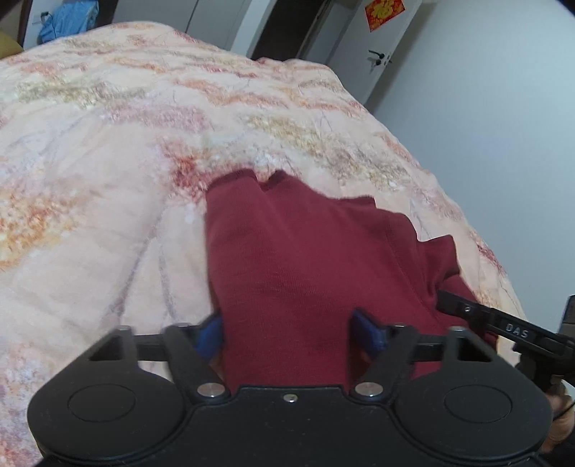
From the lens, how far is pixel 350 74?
203.0 centimetres

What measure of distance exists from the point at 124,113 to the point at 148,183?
178 mm

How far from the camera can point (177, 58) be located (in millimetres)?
693

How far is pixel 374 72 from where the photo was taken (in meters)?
1.77

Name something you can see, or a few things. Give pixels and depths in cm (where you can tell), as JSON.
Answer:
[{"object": "dark red knit garment", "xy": [308, 251]}, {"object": "peach floral bedspread", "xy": [107, 179], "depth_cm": 20.9}, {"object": "blue cloth", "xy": [68, 18]}, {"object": "door", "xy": [377, 54], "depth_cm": 166.6}]

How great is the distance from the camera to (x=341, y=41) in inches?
83.32

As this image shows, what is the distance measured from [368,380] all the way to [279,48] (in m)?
4.45

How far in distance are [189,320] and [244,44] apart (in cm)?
277.0

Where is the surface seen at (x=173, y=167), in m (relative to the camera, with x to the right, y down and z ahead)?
(-0.128, -0.088, 0.263)

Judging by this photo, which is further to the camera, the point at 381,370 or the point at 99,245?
the point at 99,245

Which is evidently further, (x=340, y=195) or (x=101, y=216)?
(x=340, y=195)

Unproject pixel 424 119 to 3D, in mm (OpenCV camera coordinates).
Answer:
(1038, -1013, 1745)

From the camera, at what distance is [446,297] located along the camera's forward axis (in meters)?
0.20

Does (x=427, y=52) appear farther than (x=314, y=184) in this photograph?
Yes

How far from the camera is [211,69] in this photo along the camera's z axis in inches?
26.09

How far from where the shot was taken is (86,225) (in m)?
0.17

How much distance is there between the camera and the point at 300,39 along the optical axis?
3.22 m

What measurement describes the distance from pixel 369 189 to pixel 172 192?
0.29 m
